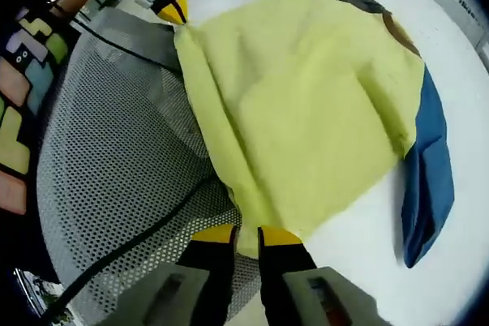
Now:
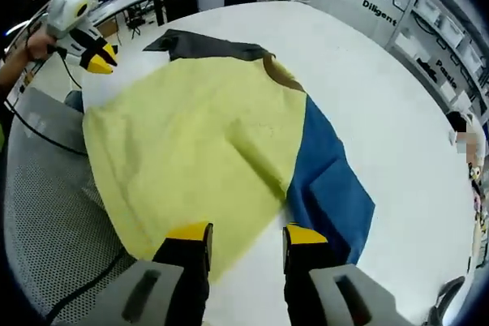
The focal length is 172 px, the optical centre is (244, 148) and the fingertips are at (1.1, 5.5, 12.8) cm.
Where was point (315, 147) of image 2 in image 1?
[429, 118]
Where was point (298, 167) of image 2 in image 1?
[416, 130]
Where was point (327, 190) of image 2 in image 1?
[432, 162]
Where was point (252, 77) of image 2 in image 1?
[374, 28]
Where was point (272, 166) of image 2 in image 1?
[400, 120]
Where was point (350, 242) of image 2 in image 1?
[436, 221]
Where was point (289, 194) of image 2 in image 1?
[410, 153]
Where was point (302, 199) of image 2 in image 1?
[419, 162]
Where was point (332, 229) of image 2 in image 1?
[429, 202]
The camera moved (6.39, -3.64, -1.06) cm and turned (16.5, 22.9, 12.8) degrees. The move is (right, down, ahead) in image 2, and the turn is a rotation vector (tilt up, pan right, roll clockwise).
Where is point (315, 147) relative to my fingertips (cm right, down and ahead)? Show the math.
Match in image 1: (429, 118)
Lens distortion: too large to triangulate
Depth by eye ≈ 22.7 cm
Right of the camera ≈ 9.9 cm
Down from the camera ≈ 0.0 cm
From the fingertips = (right, down, depth) − fingertips = (9.9, 0.0, 22.7) − (1.1, 5.5, 12.8) = (8.8, -5.5, 9.9) cm
If I closed now, would that point be between the fingertips? no
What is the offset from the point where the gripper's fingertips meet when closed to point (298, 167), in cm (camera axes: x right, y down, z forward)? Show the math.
Match in image 1: (416, 130)
Lens distortion: too large to triangulate
Depth by eye ≈ 21.1 cm
Right of the camera ≈ 6.9 cm
Down from the camera ≈ 2.5 cm
From the fingertips = (right, down, depth) − fingertips = (6.9, 2.5, 21.1) − (1.1, 5.5, 12.8) = (5.8, -3.0, 8.3) cm
If I closed now, would that point be between the fingertips? no
